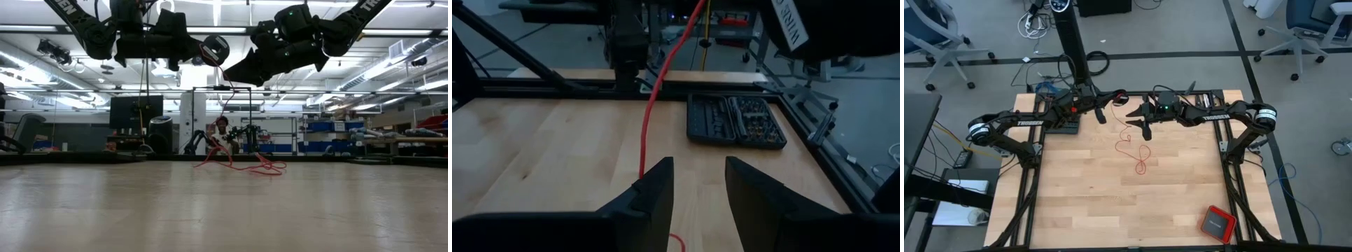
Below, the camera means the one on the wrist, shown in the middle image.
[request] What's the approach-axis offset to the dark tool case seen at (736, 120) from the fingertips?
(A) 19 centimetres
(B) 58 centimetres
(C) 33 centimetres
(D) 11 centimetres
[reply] (C) 33 centimetres
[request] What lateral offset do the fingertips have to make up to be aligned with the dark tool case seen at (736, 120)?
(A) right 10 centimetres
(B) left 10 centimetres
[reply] (A) right 10 centimetres
